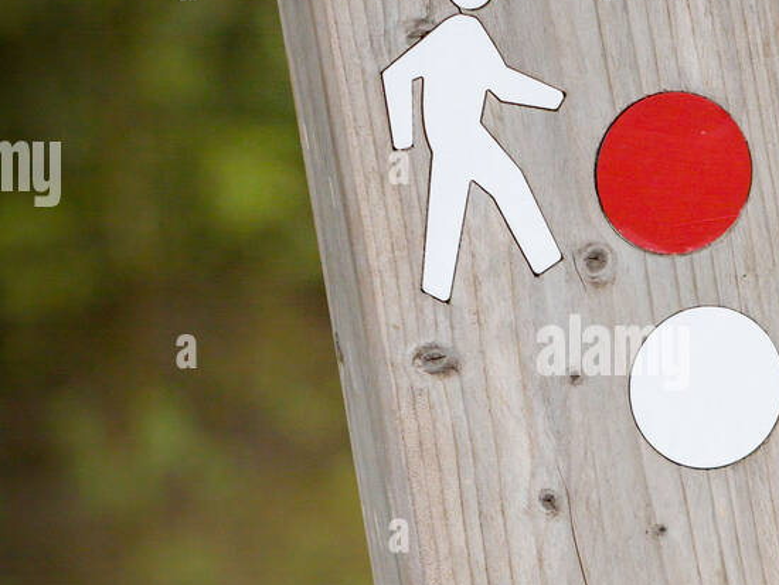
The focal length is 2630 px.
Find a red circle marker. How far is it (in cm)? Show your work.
Pixel: (674, 172)
Opposite edges: (657, 254), (687, 91)
Apparent size = √((687 − 657)² + (254 − 91)²) = 166 px
Real size ≈ 5.1 cm
Distance from the camera = focal length × real size / apparent size = 2630 × 5.1 / 166 = 80.8 cm
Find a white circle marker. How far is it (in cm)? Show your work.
Pixel: (706, 387)
Opposite edges: (681, 465), (731, 309)
Apparent size = √((731 − 681)² + (465 − 309)²) = 164 px
Real size ≈ 5.0 cm
Distance from the camera = focal length × real size / apparent size = 2630 × 5.0 / 164 = 80.2 cm
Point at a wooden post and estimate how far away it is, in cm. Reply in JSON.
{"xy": [591, 455], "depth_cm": 80.3}
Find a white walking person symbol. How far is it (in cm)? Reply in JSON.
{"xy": [463, 131], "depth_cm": 78.9}
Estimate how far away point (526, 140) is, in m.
0.80
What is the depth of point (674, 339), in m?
0.81
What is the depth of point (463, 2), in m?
0.79
